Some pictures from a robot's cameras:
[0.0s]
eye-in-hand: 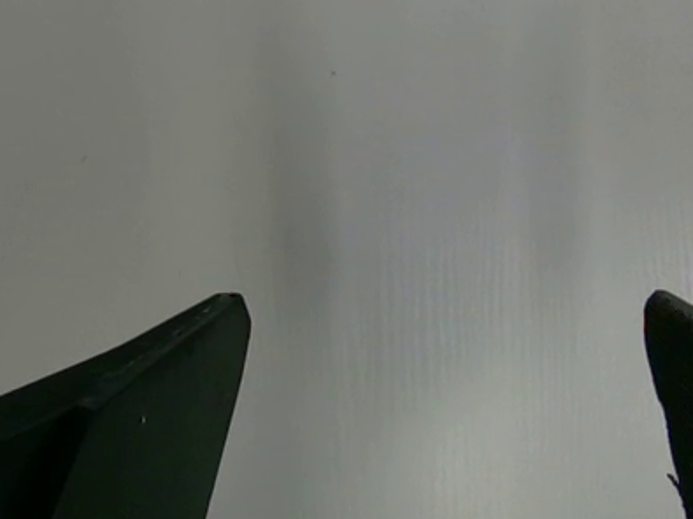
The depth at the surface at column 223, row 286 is 36 cm.
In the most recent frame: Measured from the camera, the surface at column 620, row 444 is 34 cm away.
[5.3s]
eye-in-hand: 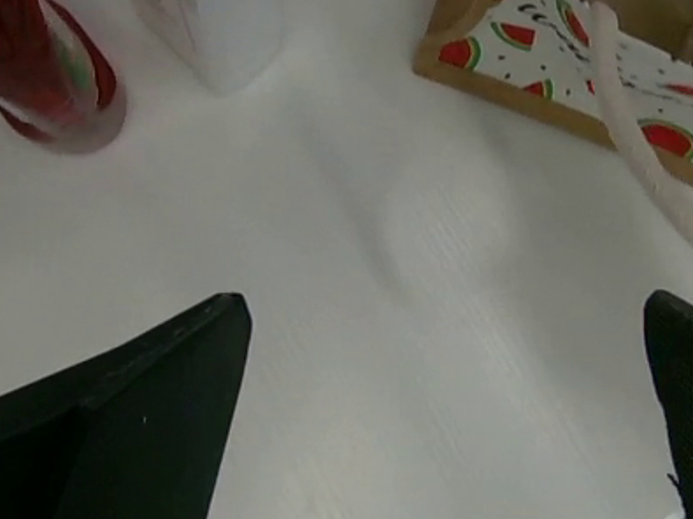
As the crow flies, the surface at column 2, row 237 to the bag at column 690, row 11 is 43 cm.
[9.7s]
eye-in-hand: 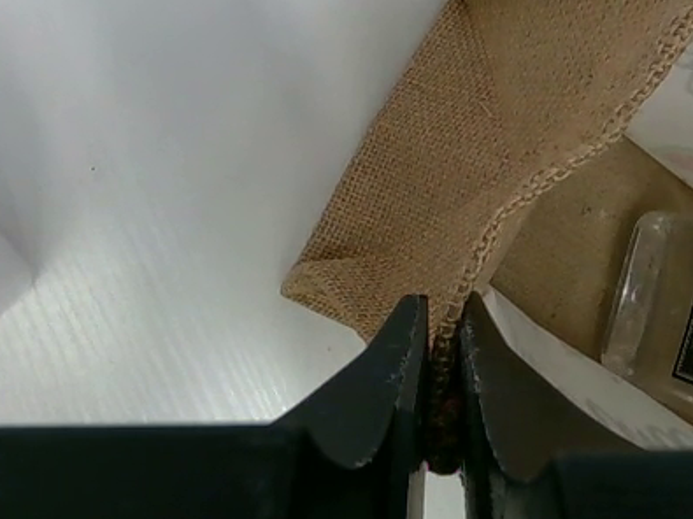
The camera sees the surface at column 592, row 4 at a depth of 17 cm.
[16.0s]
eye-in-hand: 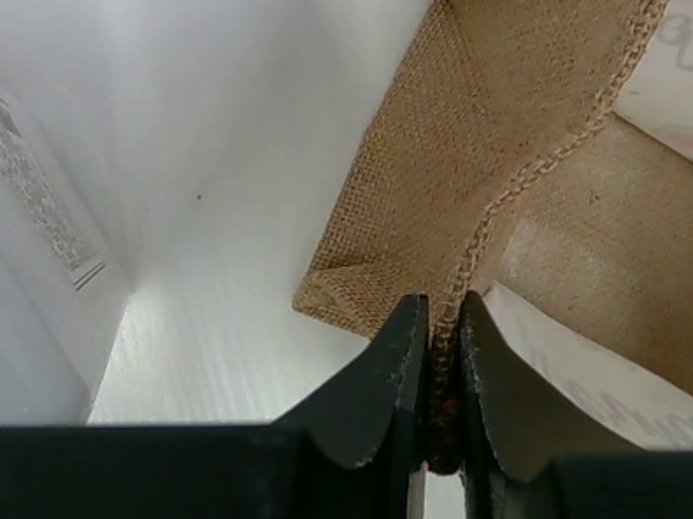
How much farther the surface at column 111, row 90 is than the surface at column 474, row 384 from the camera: 14 cm.
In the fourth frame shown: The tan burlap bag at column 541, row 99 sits 16 cm from the camera.
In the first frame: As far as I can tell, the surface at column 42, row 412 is 9 cm from the camera.
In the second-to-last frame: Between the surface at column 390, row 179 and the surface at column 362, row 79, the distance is 4 cm.
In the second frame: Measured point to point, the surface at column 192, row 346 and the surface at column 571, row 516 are 35 cm apart.
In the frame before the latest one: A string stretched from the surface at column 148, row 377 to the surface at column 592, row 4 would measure 18 cm.
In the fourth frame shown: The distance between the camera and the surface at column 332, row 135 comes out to 25 cm.
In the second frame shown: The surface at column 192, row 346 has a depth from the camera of 12 cm.
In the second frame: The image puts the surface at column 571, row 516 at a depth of 40 cm.
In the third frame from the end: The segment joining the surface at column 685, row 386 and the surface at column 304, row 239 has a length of 28 cm.
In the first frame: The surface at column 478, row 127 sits 34 cm from the camera.
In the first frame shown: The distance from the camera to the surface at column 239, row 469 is 36 cm.
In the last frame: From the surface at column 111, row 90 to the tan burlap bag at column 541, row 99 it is 14 cm.
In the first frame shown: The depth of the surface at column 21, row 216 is 37 cm.
